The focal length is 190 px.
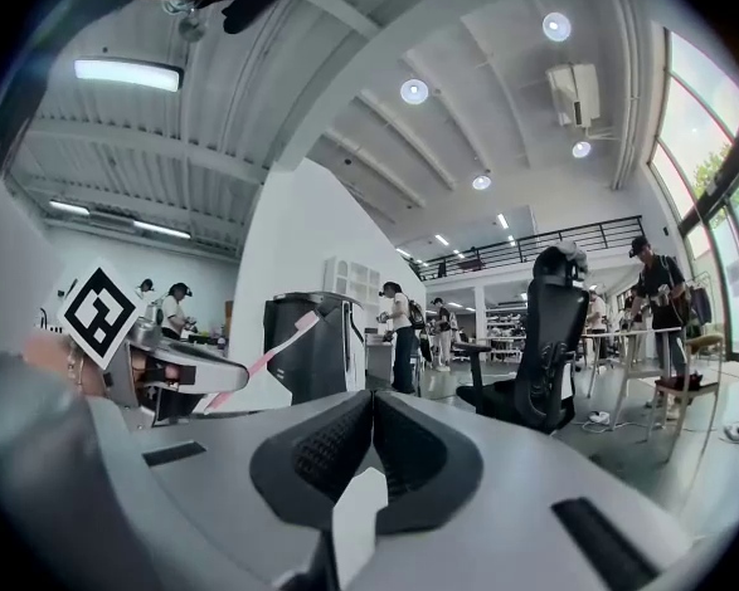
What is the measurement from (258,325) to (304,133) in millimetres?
1633

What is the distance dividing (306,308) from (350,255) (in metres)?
2.042

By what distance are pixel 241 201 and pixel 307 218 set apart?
1108 millimetres

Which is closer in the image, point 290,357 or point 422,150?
point 290,357

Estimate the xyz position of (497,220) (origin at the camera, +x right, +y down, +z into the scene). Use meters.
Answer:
(4.739, -2.783, 5.925)

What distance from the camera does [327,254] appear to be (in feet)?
9.534

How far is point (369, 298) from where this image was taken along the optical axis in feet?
10.505

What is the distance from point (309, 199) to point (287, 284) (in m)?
1.398

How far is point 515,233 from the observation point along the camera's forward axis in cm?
635.6

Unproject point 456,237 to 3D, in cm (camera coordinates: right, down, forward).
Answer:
(338.6, -229.4, 682.8)

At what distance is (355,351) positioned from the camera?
1.531 metres

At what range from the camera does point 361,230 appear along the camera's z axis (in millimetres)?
3428

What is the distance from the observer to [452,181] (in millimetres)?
5742

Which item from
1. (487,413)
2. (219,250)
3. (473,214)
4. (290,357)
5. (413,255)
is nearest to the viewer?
(487,413)

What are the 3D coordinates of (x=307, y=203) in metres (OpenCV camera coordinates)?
(-0.957, -1.425, 2.692)

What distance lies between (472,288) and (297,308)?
563.8 cm

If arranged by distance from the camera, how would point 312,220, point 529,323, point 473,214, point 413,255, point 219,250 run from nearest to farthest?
point 529,323 < point 312,220 < point 219,250 < point 473,214 < point 413,255

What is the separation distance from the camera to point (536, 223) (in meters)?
4.358

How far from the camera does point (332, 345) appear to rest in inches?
53.55

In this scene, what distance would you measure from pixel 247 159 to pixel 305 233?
1251 mm

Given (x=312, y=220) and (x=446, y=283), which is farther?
(x=446, y=283)

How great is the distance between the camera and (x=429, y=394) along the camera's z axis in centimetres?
224.1

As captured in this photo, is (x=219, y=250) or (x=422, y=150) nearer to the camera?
(x=219, y=250)
